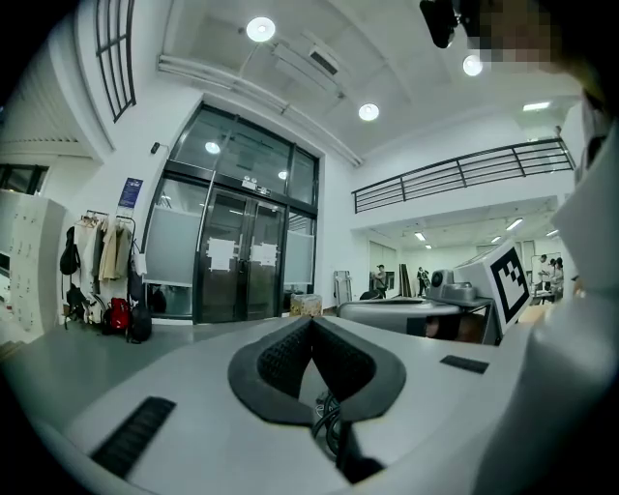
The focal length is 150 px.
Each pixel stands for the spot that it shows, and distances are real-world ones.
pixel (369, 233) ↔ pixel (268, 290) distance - 13.4 feet
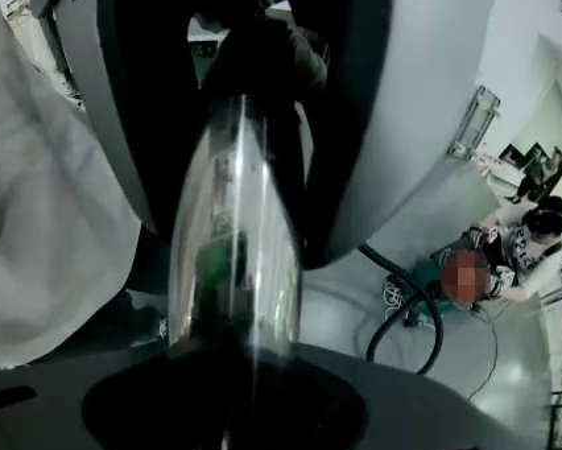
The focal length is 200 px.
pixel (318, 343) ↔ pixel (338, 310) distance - 0.7 feet
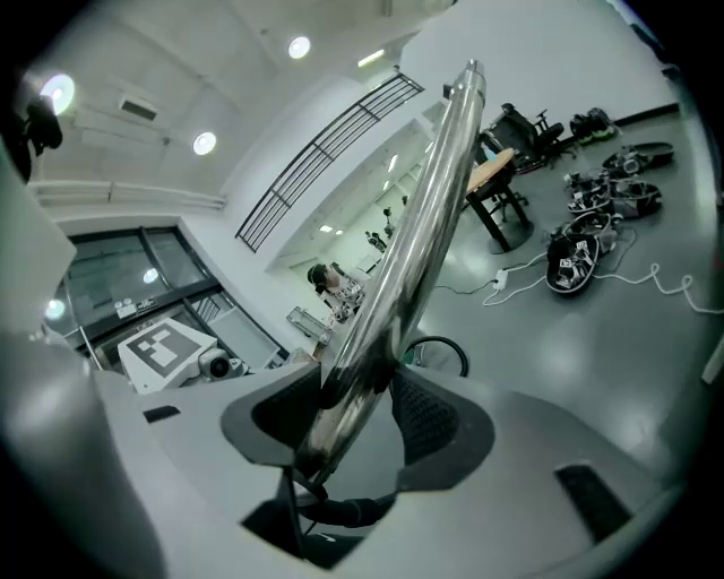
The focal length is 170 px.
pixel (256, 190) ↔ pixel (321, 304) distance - 12.6 feet
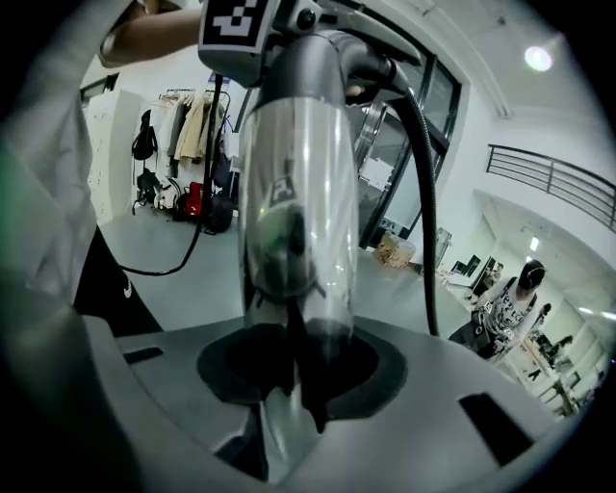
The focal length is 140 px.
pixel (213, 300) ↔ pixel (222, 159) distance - 4.6 feet
